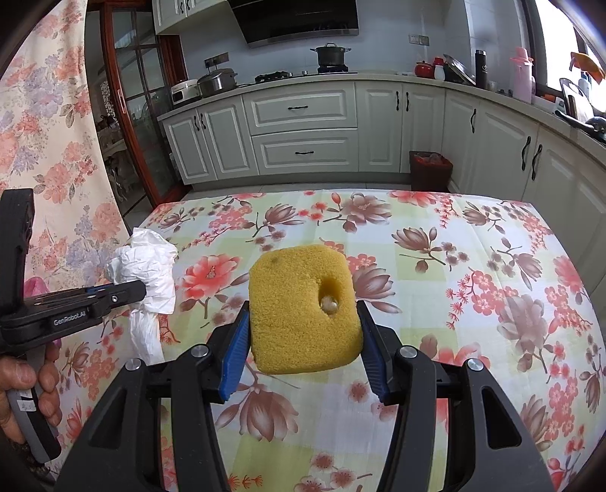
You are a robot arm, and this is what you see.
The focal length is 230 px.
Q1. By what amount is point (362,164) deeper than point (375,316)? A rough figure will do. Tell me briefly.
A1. Roughly 51 in farther from the camera.

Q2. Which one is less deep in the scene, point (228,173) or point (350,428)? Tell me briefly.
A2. Point (350,428), it seems.

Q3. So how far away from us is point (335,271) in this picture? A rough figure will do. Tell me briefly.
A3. The depth is 5 in.

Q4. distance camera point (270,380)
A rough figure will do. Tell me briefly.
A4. It's 7 in away.

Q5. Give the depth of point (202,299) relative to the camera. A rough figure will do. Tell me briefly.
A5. Estimated at 10 in.

